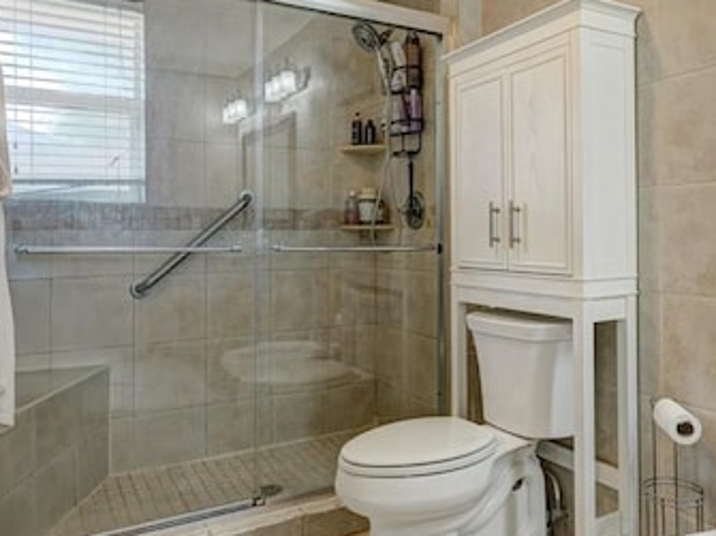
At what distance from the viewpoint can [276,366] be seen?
2706 mm

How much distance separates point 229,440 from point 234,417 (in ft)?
0.30

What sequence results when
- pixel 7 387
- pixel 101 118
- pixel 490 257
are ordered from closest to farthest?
pixel 7 387 → pixel 490 257 → pixel 101 118

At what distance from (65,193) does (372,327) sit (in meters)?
1.27

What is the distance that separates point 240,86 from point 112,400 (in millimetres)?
1319

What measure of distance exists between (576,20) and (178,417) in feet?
6.85

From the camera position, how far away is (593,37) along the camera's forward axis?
5.55ft

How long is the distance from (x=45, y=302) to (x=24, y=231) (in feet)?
0.83

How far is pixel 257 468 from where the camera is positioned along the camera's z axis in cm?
251

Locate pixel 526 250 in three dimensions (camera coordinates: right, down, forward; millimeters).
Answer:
(509, -51, 1893)

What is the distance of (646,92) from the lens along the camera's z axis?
5.73ft

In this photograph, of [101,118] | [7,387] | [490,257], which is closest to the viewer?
[7,387]

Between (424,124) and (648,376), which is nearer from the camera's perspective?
(648,376)

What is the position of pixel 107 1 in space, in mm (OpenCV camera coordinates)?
(-840, -914, 2327)

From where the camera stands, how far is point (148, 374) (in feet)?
8.89

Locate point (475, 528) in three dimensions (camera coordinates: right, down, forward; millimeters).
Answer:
(358, 780, 1917)

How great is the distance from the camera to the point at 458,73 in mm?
2163

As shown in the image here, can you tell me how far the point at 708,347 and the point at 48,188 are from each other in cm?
215

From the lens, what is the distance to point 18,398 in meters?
2.24

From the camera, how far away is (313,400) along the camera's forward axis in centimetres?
273

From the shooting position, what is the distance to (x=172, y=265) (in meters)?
2.65

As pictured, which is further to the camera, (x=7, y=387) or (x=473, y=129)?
(x=473, y=129)
